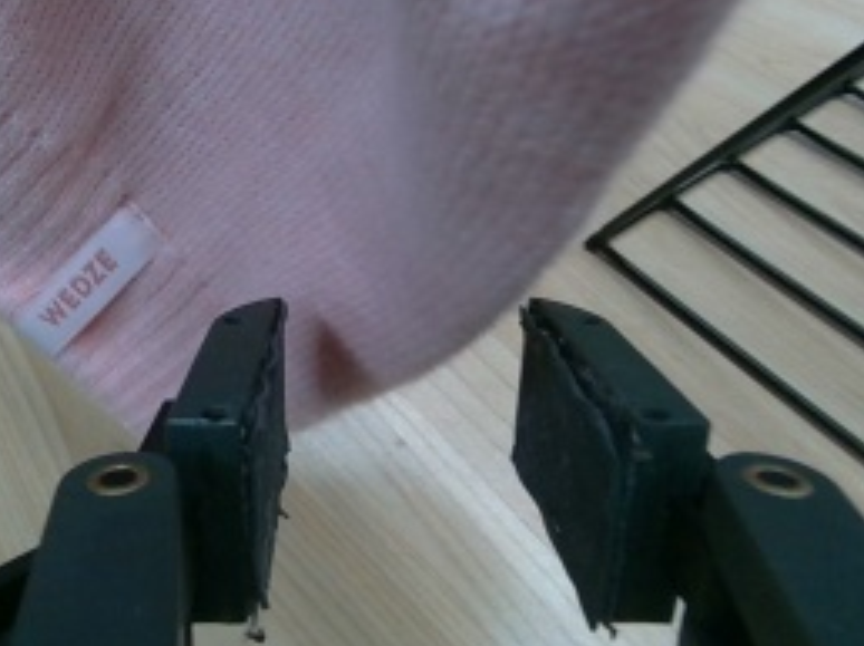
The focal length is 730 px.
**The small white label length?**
around 3.7 cm

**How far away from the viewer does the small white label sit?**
around 15.6 cm

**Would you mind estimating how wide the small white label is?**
around 1.1 cm

